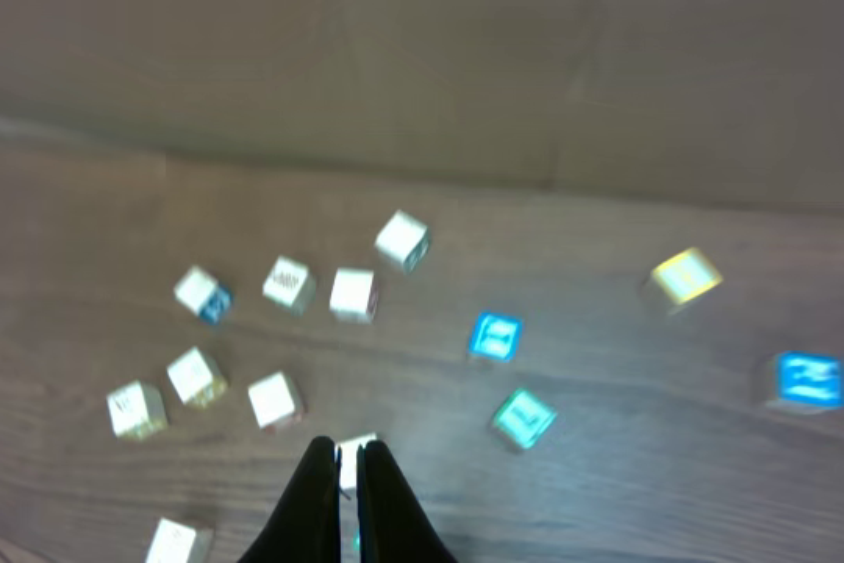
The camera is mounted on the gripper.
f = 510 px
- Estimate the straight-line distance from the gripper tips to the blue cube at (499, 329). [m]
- About 0.280 m
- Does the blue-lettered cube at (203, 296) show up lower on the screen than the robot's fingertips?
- No
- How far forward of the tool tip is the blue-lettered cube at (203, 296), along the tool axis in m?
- About 0.304 m
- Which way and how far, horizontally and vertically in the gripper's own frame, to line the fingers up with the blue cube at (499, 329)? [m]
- Right by 0.096 m / down by 0.109 m
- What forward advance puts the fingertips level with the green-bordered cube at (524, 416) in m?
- About 0.194 m
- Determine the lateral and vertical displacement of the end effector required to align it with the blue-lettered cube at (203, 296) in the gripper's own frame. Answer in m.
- Left by 0.133 m / down by 0.116 m
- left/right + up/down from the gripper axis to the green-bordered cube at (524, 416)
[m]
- Right by 0.106 m / down by 0.149 m
